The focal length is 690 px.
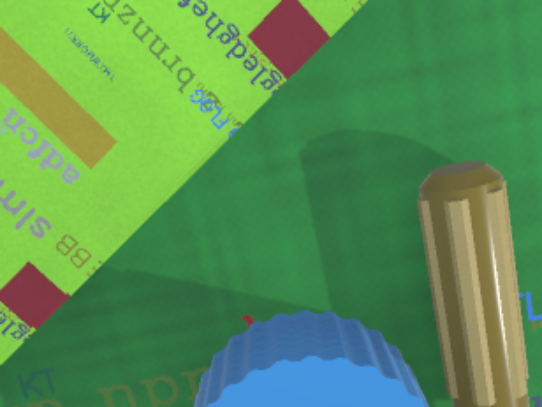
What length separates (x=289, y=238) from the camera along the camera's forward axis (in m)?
0.164

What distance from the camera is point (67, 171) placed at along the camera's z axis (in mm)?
132

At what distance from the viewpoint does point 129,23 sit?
0.127m

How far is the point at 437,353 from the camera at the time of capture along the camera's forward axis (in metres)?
0.171

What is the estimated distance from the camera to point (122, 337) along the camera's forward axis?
0.169 metres

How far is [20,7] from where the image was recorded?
0.413ft

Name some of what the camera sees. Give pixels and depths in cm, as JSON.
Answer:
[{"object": "screwdriver", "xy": [479, 316], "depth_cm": 14.9}]

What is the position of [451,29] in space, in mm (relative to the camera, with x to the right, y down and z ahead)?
(39, -38, 155)

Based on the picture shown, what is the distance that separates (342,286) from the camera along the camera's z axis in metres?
0.167

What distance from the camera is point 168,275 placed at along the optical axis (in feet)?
0.545
